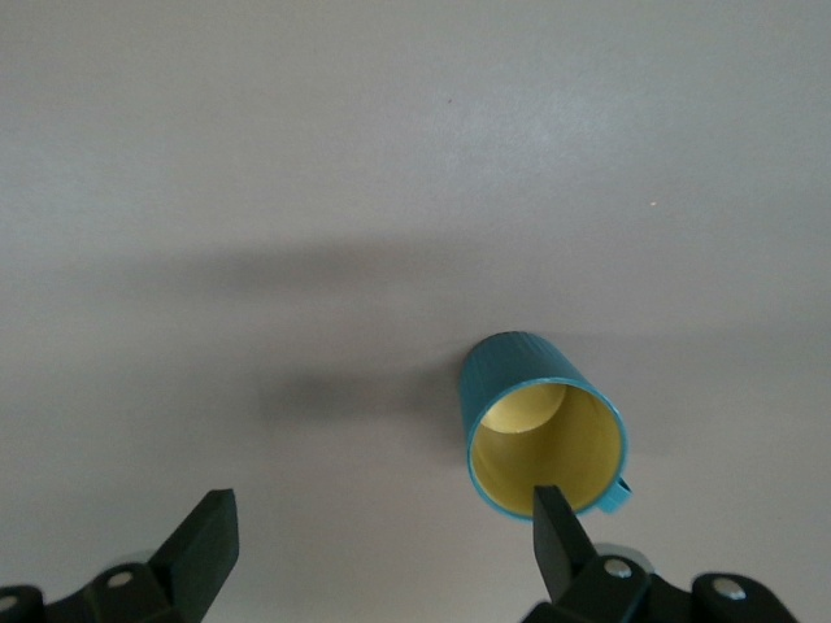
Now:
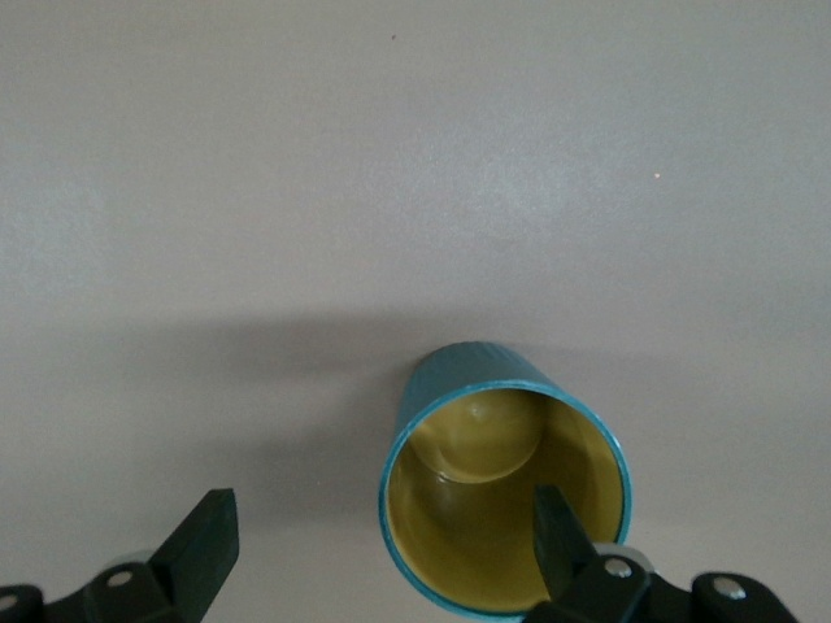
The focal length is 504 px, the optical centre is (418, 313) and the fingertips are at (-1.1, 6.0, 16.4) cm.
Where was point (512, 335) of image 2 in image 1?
[541, 321]
